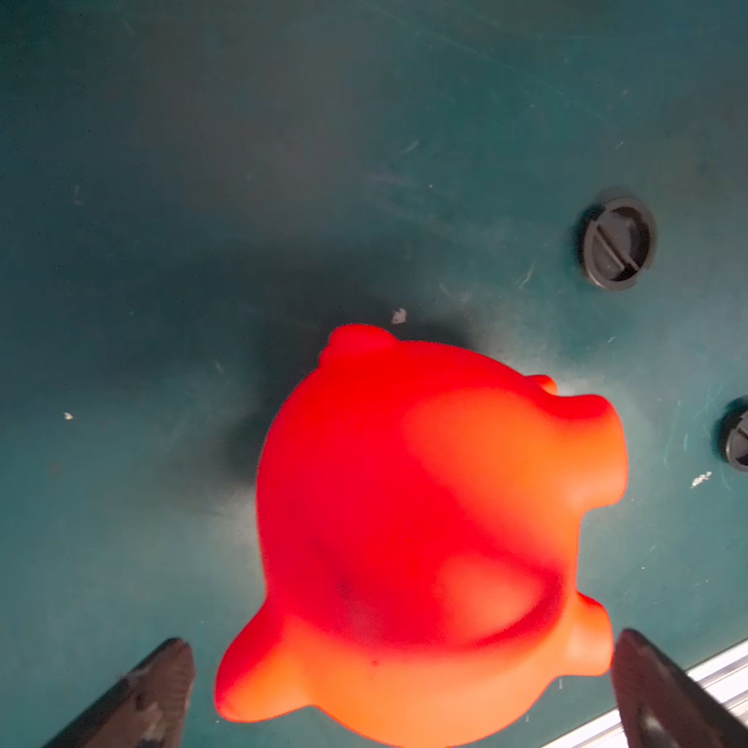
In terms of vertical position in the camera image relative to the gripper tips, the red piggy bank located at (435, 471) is further up.
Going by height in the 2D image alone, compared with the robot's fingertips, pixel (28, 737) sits lower.
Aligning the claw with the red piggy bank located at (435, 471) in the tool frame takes 0 inches to the right and 1 inch up.
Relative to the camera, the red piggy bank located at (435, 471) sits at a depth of 4 inches.
